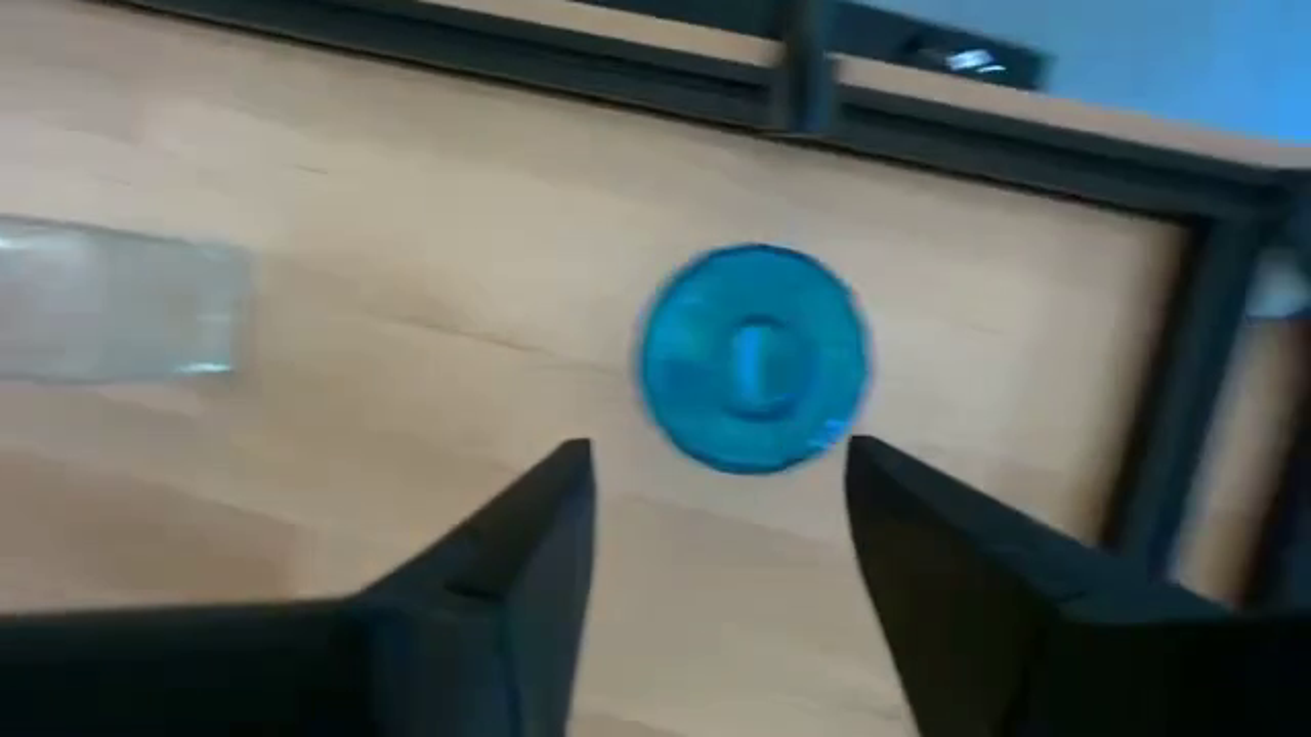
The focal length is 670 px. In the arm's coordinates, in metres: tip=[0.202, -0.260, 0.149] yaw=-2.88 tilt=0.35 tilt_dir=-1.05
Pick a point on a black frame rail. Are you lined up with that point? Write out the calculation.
Black frame rail: pixel (1232, 201)
Spot straight below the gripper: (717, 427)
Offset right in the image ≈ 0.180 m
Offset up in the image ≈ 0.074 m
Image right, in the arm's axes = (cos(yaw), sin(yaw)) = (cos(-2.88), sin(-2.88)) = (-0.966, -0.259)
Image up, in the arm's axes = (-sin(yaw), cos(yaw)) = (0.259, -0.966)
Move = offset right × image right + offset up × image up = 0.180 × (-0.966, -0.259) + 0.074 × (0.259, -0.966) = (-0.155, -0.118) m
Target = tip + move = (0.202, -0.260) + (-0.155, -0.118) = (0.047, -0.378) m
Distance to move = √((-0.155)² + (-0.118)²) = 0.195 m
Lined up (within 0.02 m)? 0.195 ≥ 0.02, so no
